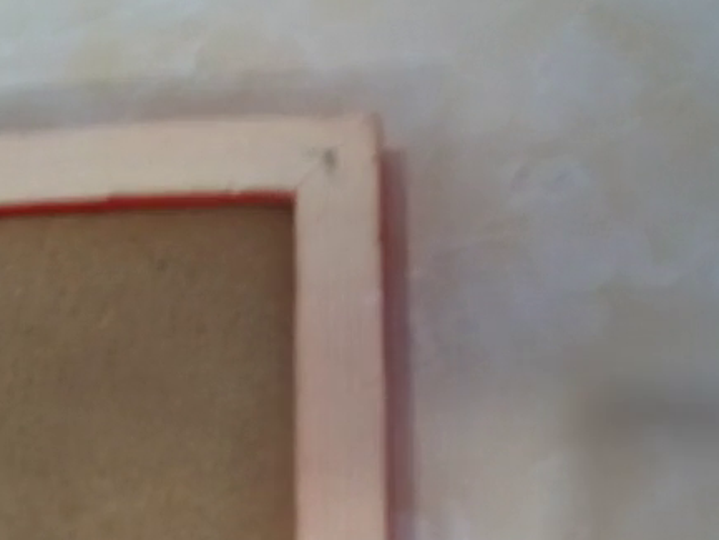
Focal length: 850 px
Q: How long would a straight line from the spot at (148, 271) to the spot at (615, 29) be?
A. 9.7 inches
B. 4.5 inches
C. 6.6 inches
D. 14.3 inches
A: B
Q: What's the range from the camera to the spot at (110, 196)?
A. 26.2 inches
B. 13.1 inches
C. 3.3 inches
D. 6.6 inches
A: D
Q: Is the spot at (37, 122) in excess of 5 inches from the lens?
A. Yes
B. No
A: A
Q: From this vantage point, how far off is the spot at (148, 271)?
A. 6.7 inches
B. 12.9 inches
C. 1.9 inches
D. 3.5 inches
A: A
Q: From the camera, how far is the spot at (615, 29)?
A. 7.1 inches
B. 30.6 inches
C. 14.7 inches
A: A
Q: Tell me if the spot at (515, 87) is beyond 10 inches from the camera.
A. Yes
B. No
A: B
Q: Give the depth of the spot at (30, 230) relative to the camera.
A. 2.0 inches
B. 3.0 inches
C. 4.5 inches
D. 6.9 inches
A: D
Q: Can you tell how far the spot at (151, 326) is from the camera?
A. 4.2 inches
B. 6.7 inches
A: B
